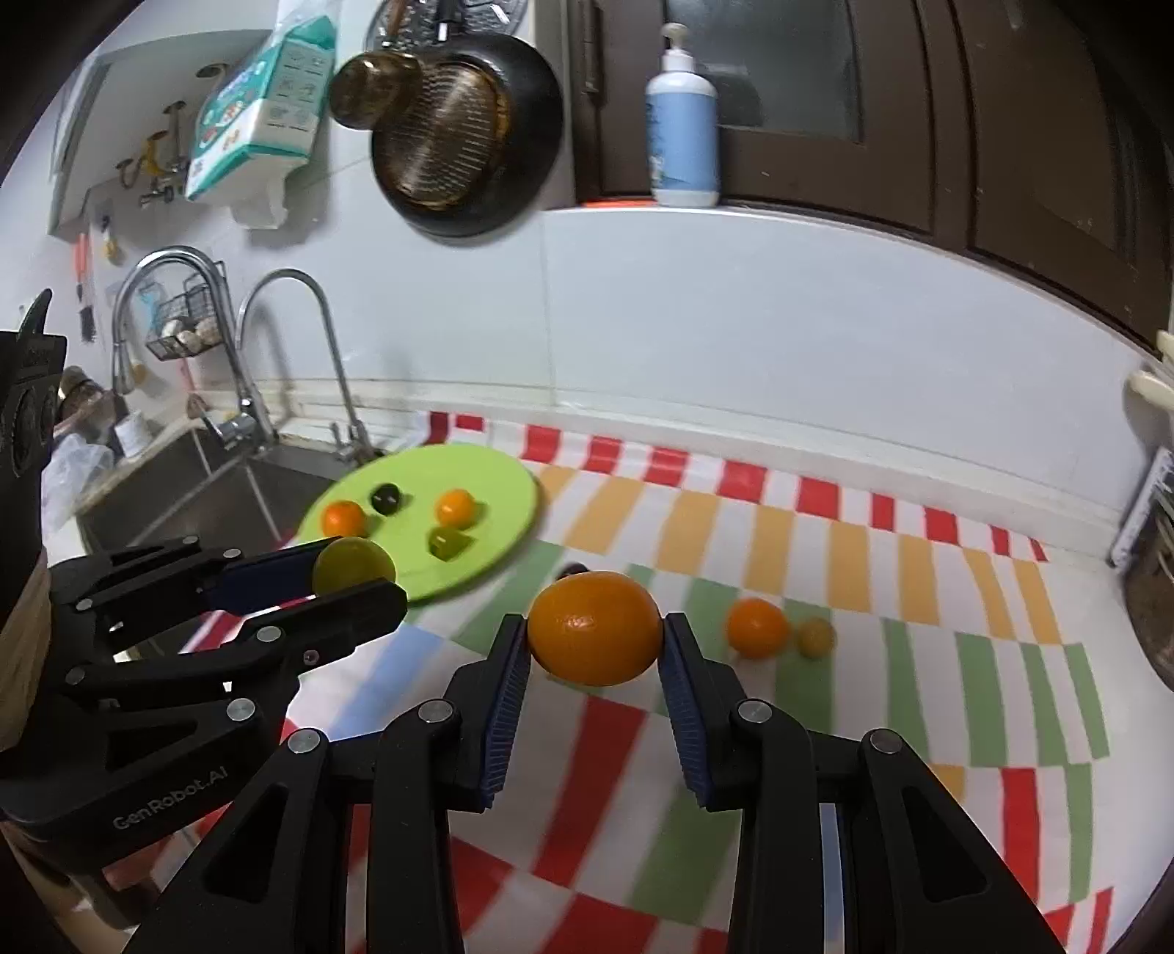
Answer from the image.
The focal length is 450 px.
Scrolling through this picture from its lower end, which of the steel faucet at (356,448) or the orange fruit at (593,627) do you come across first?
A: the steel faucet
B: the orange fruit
B: the orange fruit
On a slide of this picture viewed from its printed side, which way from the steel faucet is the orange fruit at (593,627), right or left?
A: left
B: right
B: right
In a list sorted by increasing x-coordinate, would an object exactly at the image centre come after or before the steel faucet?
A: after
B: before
A: after
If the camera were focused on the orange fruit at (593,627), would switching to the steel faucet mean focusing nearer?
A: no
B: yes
A: no
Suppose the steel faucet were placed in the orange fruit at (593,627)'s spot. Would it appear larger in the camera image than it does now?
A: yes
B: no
A: yes
